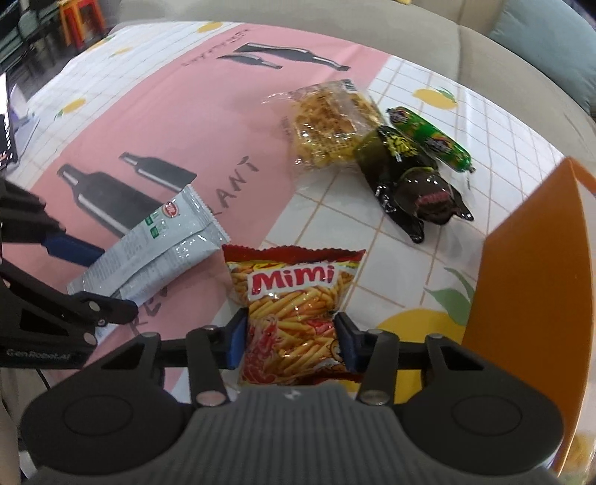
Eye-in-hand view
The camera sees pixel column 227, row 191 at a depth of 21.7 centimeters.
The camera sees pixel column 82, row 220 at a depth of 20.2 centimeters.
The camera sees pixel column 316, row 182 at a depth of 22.4 centimeters.
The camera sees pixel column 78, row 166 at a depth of 23.1 centimeters.
